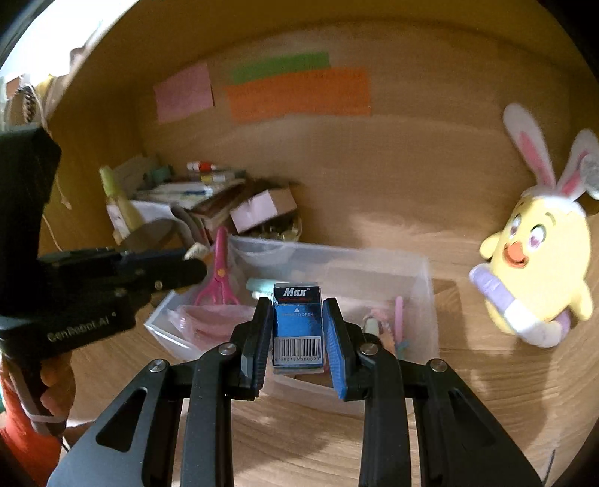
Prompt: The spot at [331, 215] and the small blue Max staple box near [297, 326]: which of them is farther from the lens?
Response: Depth comparison of the spot at [331, 215] and the small blue Max staple box near [297, 326]: the farther is the spot at [331, 215].

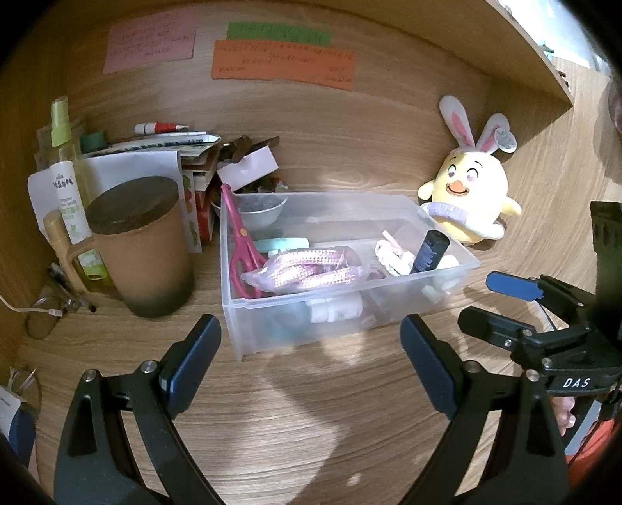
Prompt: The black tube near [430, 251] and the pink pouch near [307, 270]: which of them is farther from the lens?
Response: Depth comparison of the black tube near [430, 251] and the pink pouch near [307, 270]: the farther is the black tube.

